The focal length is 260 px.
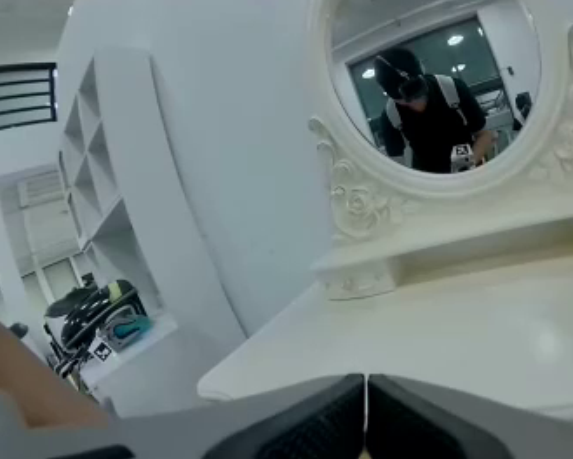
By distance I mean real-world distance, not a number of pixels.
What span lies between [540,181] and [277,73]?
68.8 cm

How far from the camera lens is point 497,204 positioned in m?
0.404

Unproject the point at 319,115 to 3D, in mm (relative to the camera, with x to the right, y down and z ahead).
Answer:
(68, -267, 594)

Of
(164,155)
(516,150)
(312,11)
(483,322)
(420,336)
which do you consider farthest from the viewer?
(164,155)

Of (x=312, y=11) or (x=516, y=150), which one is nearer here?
(x=516, y=150)

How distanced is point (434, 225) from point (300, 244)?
15.89 inches

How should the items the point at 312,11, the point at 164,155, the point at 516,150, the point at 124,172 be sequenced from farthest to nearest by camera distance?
the point at 164,155 → the point at 124,172 → the point at 312,11 → the point at 516,150

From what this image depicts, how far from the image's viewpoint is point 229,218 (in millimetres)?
968

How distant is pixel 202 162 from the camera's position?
3.230 feet

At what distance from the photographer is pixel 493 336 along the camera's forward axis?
234 millimetres

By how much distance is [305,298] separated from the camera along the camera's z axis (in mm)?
672

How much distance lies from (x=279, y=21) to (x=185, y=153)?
59.9 centimetres

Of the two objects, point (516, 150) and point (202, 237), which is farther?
point (202, 237)

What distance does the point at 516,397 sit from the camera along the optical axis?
0.146 metres

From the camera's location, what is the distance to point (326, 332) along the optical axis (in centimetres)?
44.8

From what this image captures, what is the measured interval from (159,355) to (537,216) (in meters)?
1.117

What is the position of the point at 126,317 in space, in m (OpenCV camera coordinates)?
(-0.664, 0.336, 1.021)

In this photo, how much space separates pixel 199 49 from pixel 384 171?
0.806 meters

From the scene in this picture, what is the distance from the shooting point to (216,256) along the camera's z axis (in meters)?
1.087

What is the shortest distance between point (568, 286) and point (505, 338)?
0.486 feet

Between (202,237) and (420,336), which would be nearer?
(420,336)

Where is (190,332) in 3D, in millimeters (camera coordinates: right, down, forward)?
(-371, 376, 965)

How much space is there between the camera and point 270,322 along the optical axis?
1.988ft
